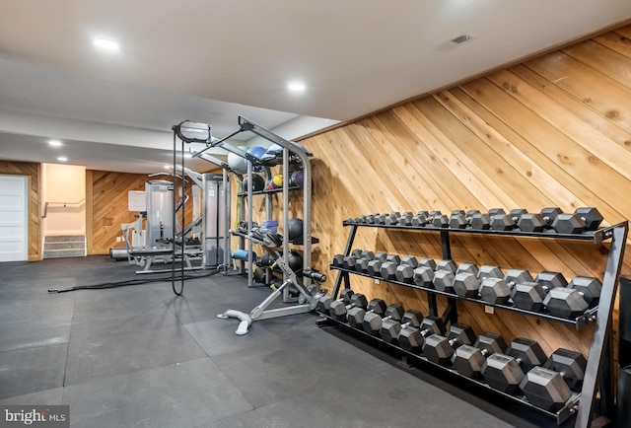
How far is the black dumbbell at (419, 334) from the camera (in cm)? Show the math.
Edges: (399, 331), (445, 331)
Physical size ≈ 32.9 cm
Apparent size = 445 - 399 = 46 px
Focal length ≈ 350 px
Distance from the camera = focal length × physical size / apparent size = 350 × 32.9 / 46 = 250.3 cm
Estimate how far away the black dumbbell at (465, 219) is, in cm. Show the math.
Edges: (451, 212), (480, 213)
Physical size ≈ 20.8 cm
Apparent size = √((480 - 451)² + (213 - 212)²) = 29 px
Distance from the camera = focal length × physical size / apparent size = 350 × 20.8 / 29 = 251.0 cm
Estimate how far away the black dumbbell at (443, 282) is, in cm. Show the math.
Edges: (432, 281), (453, 281)
Physical size ≈ 15.1 cm
Apparent size = 453 - 432 = 21 px
Distance from the camera = focal length × physical size / apparent size = 350 × 15.1 / 21 = 251.7 cm
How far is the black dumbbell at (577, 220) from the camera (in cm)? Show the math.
Edges: (552, 227), (601, 215)
Physical size ≈ 27.6 cm
Apparent size = √((601 - 552)² + (227 - 215)²) = 50 px
Distance from the camera = focal length × physical size / apparent size = 350 × 27.6 / 50 = 193.2 cm
